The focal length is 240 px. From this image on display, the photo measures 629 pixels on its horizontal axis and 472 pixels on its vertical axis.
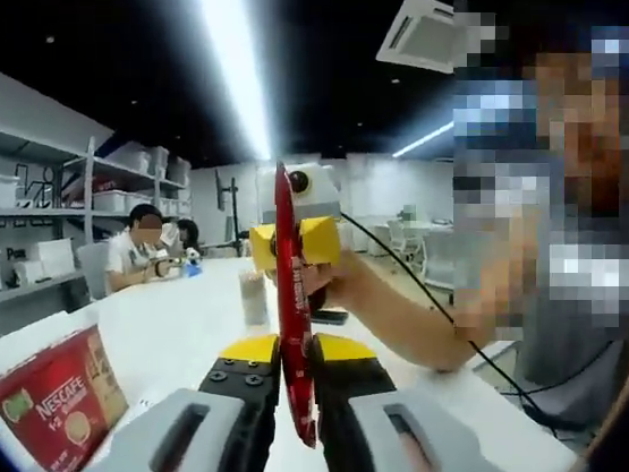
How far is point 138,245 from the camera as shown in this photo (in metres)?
1.21

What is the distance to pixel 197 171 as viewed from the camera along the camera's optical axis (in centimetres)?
484.7

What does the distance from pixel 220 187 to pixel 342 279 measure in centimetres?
197.9

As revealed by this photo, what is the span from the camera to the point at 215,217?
4794 mm

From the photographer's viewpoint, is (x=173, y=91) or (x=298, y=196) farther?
(x=173, y=91)

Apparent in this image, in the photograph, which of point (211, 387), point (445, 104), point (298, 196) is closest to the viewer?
point (211, 387)

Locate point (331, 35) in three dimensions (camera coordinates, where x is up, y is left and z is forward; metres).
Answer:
(1.764, -0.171, 1.573)

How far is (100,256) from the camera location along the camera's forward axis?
3.568 ft

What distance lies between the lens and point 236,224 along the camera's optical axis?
221.1 centimetres

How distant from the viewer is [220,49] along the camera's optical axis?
147.7 cm

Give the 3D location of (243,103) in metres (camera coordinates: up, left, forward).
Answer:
(1.639, 0.878, 2.566)

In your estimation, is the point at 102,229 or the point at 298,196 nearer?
the point at 298,196

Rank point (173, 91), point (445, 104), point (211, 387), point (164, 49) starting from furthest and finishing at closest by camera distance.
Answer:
point (445, 104), point (173, 91), point (164, 49), point (211, 387)

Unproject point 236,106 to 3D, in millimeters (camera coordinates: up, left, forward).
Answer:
(1746, 1053, 2803)

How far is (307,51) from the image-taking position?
5.977 feet

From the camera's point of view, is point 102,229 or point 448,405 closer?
point 448,405

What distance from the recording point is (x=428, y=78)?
214.7 centimetres

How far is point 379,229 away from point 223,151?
362.1 cm

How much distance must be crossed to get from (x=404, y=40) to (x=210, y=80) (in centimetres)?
205.6

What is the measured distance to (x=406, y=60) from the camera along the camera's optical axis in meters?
1.75

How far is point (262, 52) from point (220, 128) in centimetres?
196.2

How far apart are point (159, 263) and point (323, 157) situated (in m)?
4.70

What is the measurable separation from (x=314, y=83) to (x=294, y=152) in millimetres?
2740
